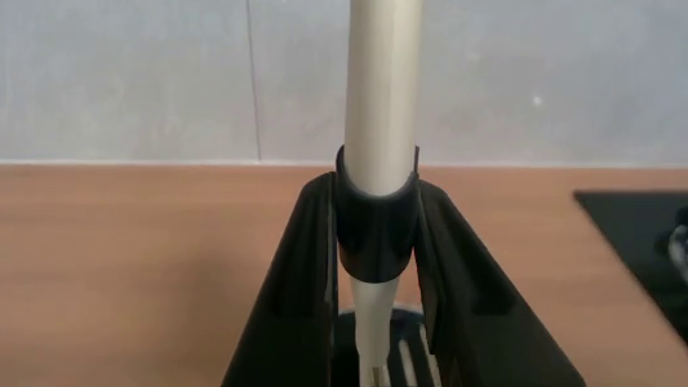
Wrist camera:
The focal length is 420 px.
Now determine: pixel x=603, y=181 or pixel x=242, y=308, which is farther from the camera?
Pixel x=603, y=181.

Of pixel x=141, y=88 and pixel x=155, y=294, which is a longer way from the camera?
Pixel x=141, y=88.

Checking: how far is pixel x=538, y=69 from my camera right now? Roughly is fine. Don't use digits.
Twenty-four inches.

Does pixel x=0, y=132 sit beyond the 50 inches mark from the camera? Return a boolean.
False

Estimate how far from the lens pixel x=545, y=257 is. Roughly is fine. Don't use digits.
Twenty-two inches.

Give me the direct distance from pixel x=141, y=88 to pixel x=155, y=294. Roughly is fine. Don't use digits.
Twelve inches.

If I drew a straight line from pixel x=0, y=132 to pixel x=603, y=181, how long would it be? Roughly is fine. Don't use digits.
Thirty-eight inches.

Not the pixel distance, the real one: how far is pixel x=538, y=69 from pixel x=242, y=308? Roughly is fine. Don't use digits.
Twenty-one inches.

